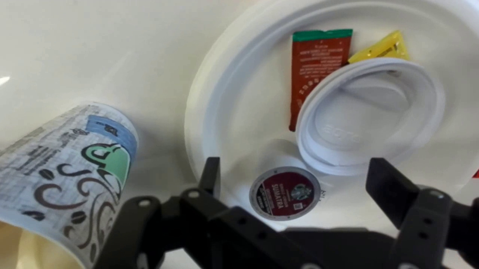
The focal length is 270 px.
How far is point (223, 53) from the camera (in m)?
0.17
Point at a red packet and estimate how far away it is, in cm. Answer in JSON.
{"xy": [318, 63], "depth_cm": 17.6}
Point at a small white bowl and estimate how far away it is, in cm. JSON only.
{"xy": [359, 123], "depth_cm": 19.3}
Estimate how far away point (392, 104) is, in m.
0.18
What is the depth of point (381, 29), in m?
0.17
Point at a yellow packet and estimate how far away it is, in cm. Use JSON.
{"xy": [385, 48], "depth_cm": 17.1}
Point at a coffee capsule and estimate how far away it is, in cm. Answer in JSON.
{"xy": [286, 193], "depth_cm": 19.0}
